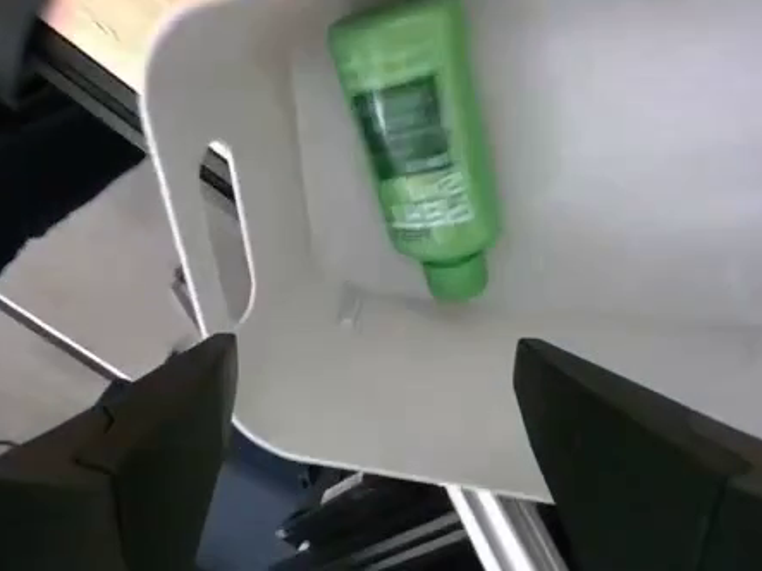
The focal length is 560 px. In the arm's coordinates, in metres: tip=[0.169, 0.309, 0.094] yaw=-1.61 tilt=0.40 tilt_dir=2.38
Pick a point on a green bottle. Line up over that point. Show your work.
Green bottle: pixel (401, 43)
Going straight down, the gripper lands at: (429, 173)
Gap right in the image ~ -0.012 m
Gap up in the image ~ 0.036 m
Image right, in the arm's axes = (cos(yaw), sin(yaw)) = (cos(-1.61), sin(-1.61)) = (-0.039, -0.999)
Image up, in the arm's axes = (-sin(yaw), cos(yaw)) = (0.999, -0.039)
Move = gap right * image right + gap up * image up = -0.012 * (-0.039, -0.999) + 0.036 * (0.999, -0.039) = (0.036, 0.011) m
Goal = tip + move = (0.169, 0.309) + (0.036, 0.011) = (0.205, 0.320) m
Length of the move = sqrt(0.036**2 + 0.011**2) = 0.038 m
Lined up to begin with (within 0.02 m)? 0.038 >= 0.02, so no
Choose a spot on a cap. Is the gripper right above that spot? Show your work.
Cap: pixel (454, 277)
Going straight down, the gripper lands at: (429, 173)
Gap right in the image ~ 0.013 m
Gap up in the image ~ -0.038 m
Image right, in the arm's axes = (cos(yaw), sin(yaw)) = (cos(-1.61), sin(-1.61)) = (-0.039, -0.999)
Image up, in the arm's axes = (-sin(yaw), cos(yaw)) = (0.999, -0.039)
Move = gap right * image right + gap up * image up = 0.013 * (-0.039, -0.999) + (-0.038) * (0.999, -0.039) = (-0.038, -0.012) m
Goal = tip + move = (0.169, 0.309) + (-0.038, -0.012) = (0.131, 0.297) m
Length of the move = sqrt((-0.038)**2 + (-0.012)**2) = 0.040 m
Lined up (within 0.02 m)? 0.040 >= 0.02, so no
